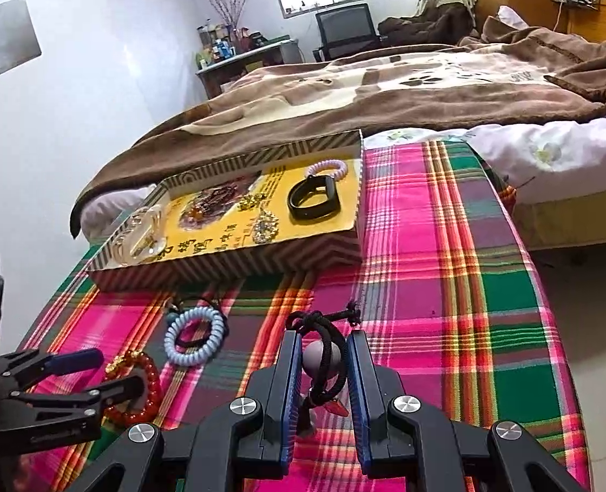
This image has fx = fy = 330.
Prompt: Could you estimate how far pixel (125, 239) is from the camera, in millimetres? Digits only.
Response: 338

Prompt: Could you estimate how far pixel (519, 334) is from the camera, in millimetres? Digits only.
Response: 167

Prompt: Could you estimate how far pixel (284, 181) is from the camera, in millimetres? Digits only.
Response: 430

Prompt: Could you estimate how far pixel (350, 115) is from the camera, in millimetres? Digits only.
Response: 753

Prompt: Could you estimate how far pixel (590, 367) is from the camera, in millimetres? Digits only.
Response: 510

Prompt: Could you estimate how far pixel (451, 344) is from the camera, in millimetres? Digits only.
Response: 181

Prompt: depth from camera for pixel (89, 136)
Use millimetres. Digits only.
Response: 1415

Prompt: Distance, pixel (125, 239) to pixel (590, 367), in millimetres? Digits only.
Response: 918

